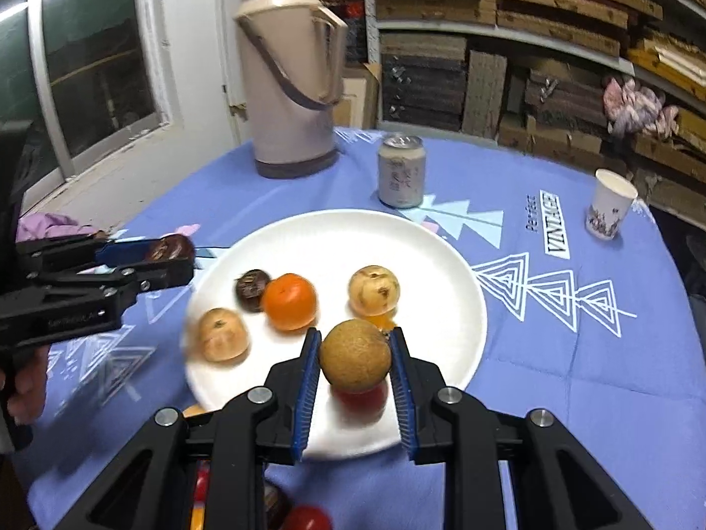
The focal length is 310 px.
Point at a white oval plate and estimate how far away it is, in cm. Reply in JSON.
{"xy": [439, 317], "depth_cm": 25.7}
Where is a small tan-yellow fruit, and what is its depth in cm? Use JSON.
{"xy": [373, 285], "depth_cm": 24.3}
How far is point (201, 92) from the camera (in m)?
1.21
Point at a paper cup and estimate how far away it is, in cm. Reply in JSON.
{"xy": [612, 197], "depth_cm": 29.5}
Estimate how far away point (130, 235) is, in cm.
40.0
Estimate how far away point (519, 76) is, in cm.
106.0
